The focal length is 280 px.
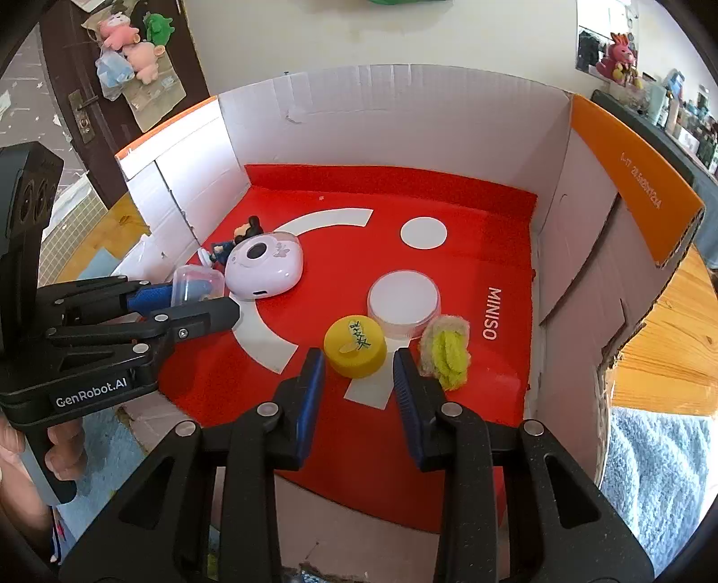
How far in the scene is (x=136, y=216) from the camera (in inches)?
12.27

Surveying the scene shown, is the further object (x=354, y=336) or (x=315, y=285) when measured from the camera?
(x=315, y=285)

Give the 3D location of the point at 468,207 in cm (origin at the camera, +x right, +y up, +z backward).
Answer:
(8.3, 5.9, -18.9)

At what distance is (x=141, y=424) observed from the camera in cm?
10.9

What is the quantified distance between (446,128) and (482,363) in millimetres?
145

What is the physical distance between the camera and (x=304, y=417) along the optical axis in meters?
0.077

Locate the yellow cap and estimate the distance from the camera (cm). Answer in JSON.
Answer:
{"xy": [355, 345], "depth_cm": 12.6}

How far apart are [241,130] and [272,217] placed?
91mm

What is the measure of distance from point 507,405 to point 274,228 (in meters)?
0.199

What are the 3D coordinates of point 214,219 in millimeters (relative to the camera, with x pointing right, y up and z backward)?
(-131, 62, -225)

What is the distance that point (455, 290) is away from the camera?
15.2cm

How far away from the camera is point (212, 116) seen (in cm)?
18.6

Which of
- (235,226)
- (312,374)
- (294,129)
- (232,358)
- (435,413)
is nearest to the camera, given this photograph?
(435,413)

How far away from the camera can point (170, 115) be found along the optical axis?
94.9 centimetres

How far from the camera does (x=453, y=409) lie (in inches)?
2.95

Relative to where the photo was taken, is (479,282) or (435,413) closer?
(435,413)

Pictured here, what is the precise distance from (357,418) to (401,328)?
0.048 metres

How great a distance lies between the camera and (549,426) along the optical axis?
0.278ft
